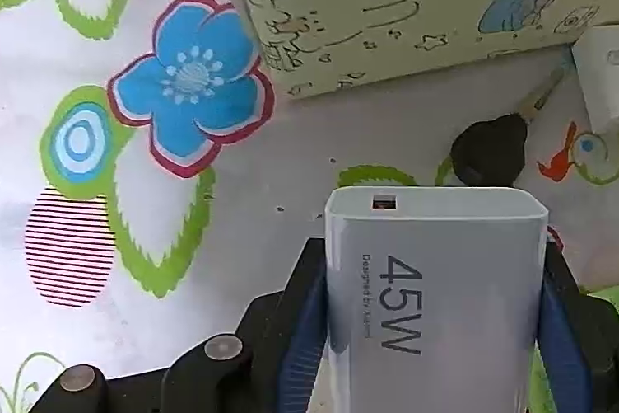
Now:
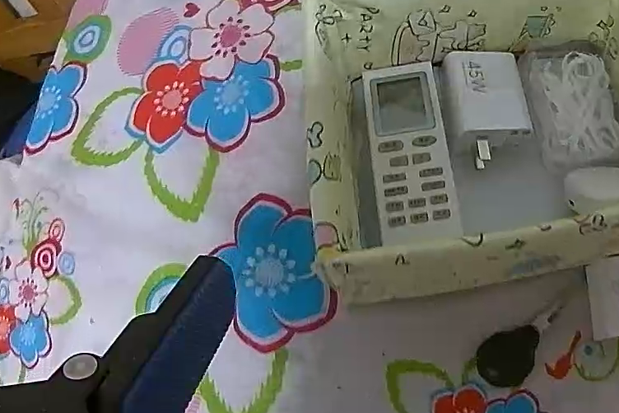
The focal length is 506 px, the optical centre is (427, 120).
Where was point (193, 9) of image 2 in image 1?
out of view
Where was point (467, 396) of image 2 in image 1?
hidden
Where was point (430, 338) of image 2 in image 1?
[391, 135]
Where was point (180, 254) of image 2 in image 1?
[93, 76]
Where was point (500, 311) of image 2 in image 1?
[475, 99]
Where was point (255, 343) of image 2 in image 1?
[176, 165]
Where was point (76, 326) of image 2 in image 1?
out of view
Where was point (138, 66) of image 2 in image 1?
out of view
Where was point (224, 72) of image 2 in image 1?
out of view
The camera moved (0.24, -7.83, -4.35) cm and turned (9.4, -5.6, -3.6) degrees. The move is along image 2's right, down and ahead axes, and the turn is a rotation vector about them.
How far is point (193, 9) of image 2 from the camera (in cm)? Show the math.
In image 1: out of view, so can't triangulate
Depth by eye ~ 37.3 cm
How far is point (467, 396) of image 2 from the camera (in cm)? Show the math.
In image 1: hidden, so can't triangulate
Depth by eye ~ 24.7 cm
